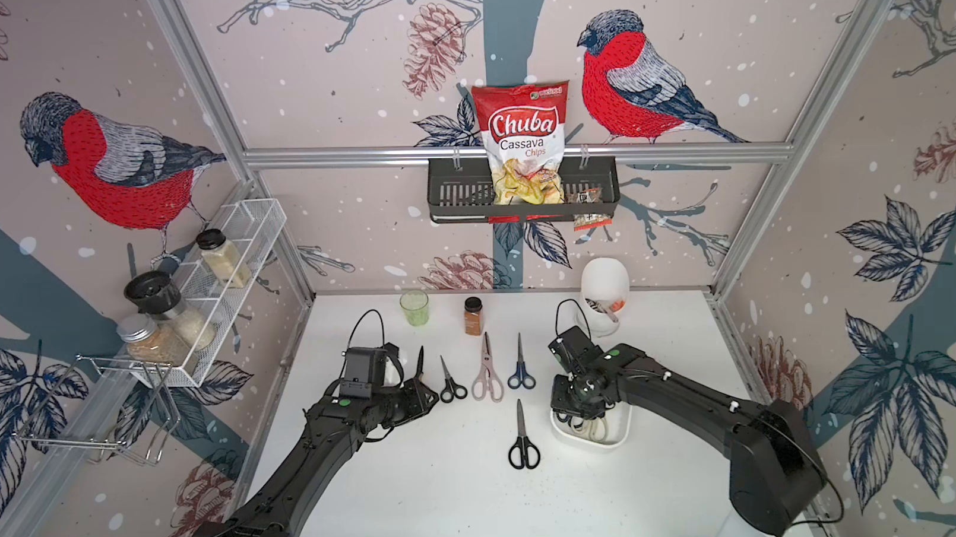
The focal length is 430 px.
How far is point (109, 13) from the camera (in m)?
0.68
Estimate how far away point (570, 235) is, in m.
1.18
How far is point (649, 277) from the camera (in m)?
1.25
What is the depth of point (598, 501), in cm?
87.0
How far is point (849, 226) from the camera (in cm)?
81.4
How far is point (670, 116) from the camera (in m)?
0.93
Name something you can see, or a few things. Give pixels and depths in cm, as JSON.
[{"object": "large black scissors", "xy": [524, 454], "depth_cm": 91.5}, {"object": "pink kitchen scissors", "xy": [488, 382], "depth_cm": 103.8}, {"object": "black grinder jar", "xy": [154, 293], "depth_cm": 62.3}, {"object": "small snack packet", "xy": [582, 221], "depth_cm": 91.4}, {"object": "white wire spice shelf", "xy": [179, 349], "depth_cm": 64.8}, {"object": "spice jar black lid", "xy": [217, 250], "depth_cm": 74.0}]
